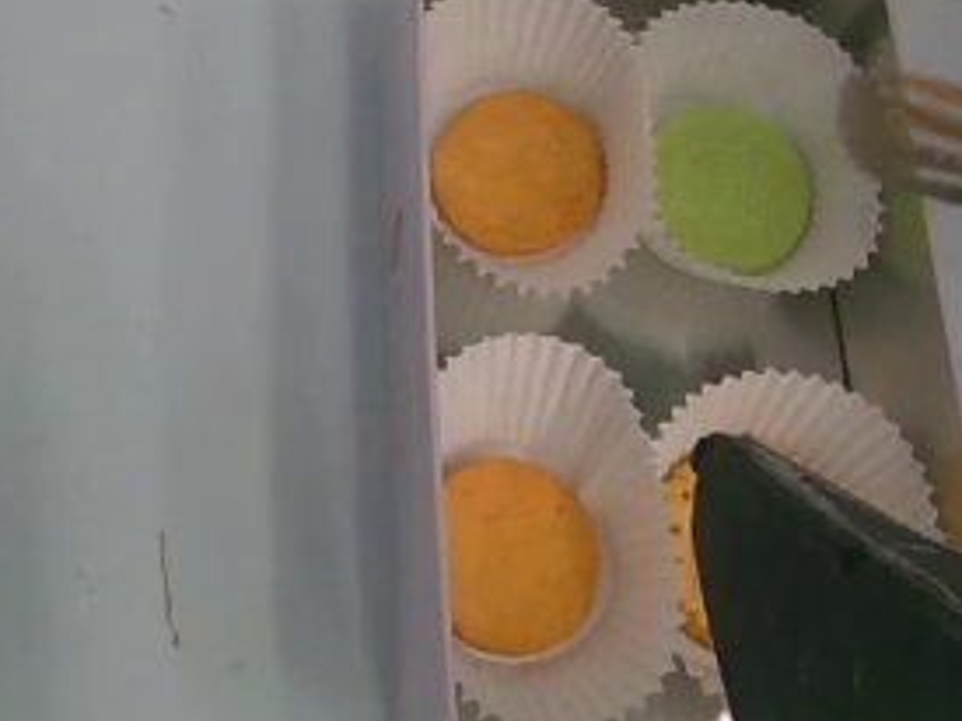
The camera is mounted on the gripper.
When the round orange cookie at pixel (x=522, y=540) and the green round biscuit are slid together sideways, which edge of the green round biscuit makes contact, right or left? left
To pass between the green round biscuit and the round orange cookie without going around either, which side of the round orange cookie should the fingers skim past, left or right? right
